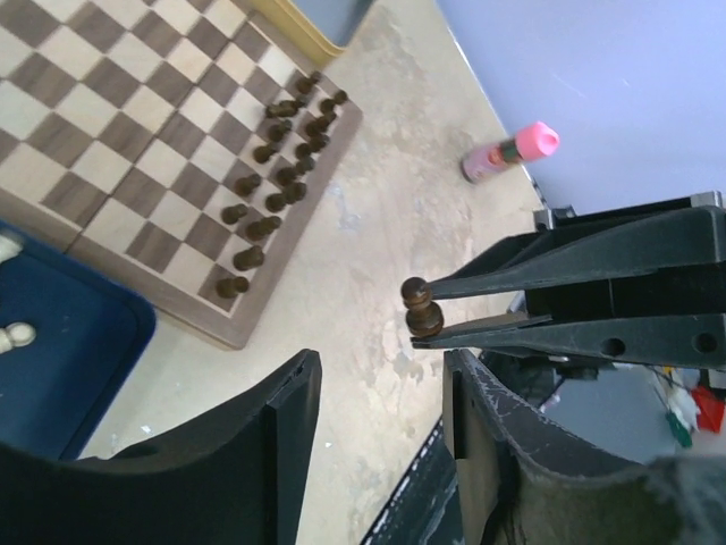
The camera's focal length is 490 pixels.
The spot at pixel (683, 204) sits 7.4 inches from the camera.
The spot at pixel (549, 288) and the spot at pixel (691, 310) are 2.8 inches apart.
From the spot at pixel (683, 204) to the spot at pixel (380, 109) it is 17.7 inches.
The depth at the spot at pixel (107, 519) is 1.9 inches.
